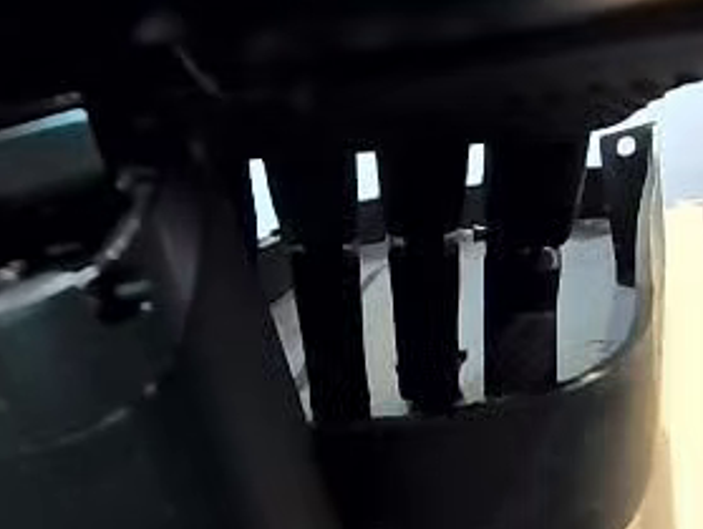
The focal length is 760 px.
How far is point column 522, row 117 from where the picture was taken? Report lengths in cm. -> 6.7 cm
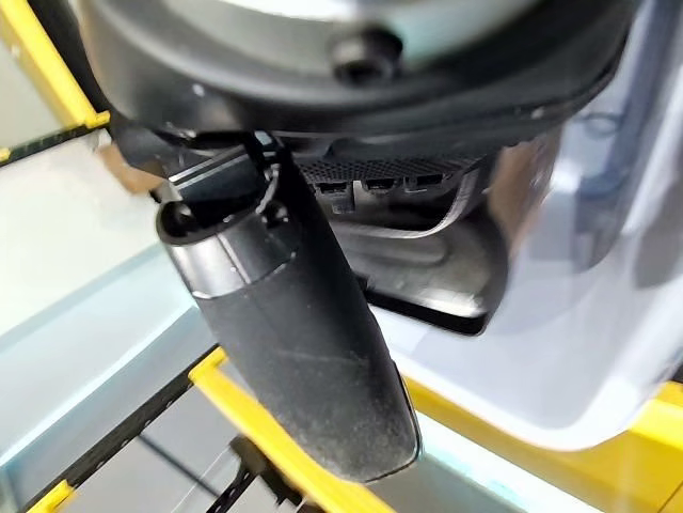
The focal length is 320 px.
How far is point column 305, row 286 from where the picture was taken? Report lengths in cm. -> 6.9 cm
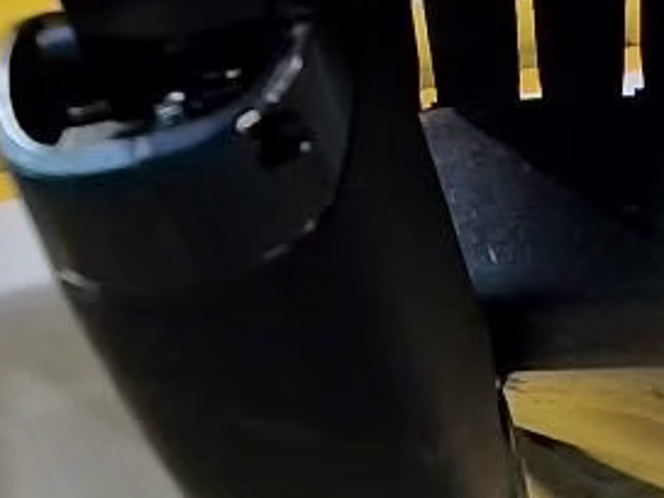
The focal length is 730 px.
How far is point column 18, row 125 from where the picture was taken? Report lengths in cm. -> 6.9 cm
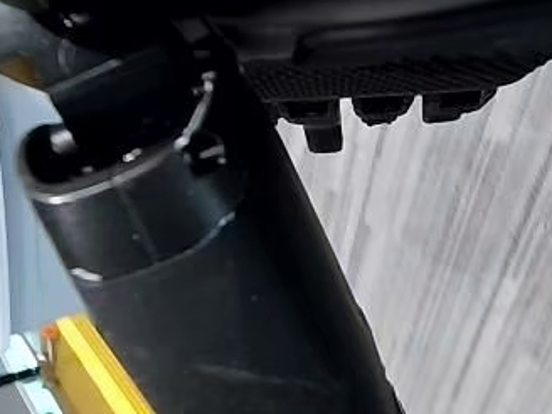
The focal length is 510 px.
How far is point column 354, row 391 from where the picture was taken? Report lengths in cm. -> 6.5 cm
